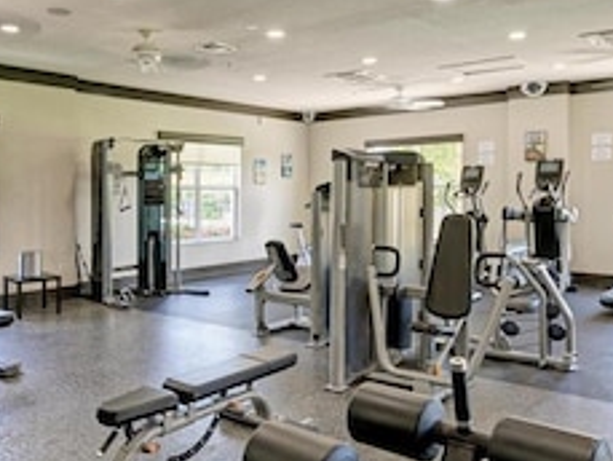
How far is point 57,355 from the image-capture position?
17.8 ft

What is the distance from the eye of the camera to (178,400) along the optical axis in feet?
10.6

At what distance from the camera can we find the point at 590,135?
910 cm

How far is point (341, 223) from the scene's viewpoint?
453cm

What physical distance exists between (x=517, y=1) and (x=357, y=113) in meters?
6.40

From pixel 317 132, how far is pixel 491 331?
26.2ft

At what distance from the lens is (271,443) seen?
46.8 inches

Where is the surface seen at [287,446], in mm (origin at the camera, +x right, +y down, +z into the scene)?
(-37, 365, 1165)

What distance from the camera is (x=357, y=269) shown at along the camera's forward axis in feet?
15.6

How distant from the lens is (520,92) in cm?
945

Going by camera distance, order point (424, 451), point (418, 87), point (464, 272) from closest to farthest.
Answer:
point (424, 451) < point (464, 272) < point (418, 87)

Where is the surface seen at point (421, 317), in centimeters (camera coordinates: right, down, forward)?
(85, 63, 512)

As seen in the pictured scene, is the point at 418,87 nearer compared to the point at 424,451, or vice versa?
the point at 424,451

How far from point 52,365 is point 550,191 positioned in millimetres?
5303

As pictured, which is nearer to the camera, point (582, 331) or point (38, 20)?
point (38, 20)

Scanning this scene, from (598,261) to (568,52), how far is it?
330 centimetres

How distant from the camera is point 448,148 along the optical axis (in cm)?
1055

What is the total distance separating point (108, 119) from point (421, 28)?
464cm

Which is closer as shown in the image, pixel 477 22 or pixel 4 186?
pixel 477 22

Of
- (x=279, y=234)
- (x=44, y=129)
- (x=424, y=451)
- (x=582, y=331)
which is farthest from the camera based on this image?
(x=279, y=234)

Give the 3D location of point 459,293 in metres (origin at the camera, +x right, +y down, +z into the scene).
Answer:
(0.94, 0.38, 4.28)

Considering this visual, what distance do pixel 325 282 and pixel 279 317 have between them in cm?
186

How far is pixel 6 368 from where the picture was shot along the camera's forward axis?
4.80 m
